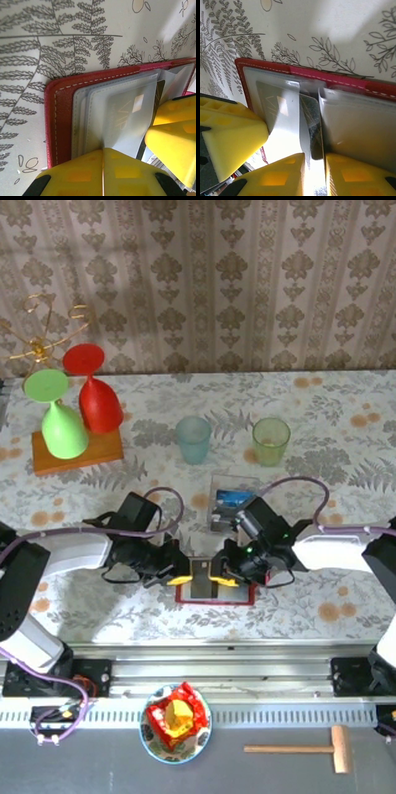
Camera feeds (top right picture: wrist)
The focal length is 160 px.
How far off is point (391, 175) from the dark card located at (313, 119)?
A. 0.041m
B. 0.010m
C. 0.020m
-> A
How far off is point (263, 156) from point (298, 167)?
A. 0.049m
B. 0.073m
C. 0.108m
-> C
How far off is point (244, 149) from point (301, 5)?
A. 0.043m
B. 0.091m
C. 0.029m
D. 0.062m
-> B
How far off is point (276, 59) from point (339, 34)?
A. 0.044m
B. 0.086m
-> A
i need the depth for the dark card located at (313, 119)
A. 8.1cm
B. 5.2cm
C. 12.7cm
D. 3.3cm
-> A
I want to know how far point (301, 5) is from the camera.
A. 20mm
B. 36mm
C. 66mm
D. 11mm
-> C
